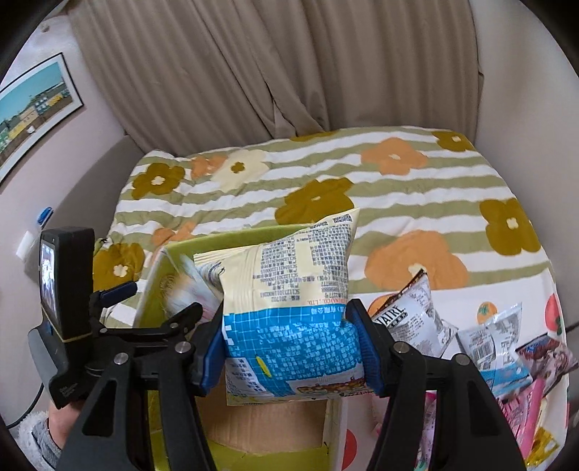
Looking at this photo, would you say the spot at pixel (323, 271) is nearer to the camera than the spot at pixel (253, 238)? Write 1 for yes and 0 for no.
1

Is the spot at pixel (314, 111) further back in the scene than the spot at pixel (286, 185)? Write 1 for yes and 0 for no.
1

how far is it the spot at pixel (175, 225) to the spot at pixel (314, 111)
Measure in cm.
83.2

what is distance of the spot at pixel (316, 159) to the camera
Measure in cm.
83.5

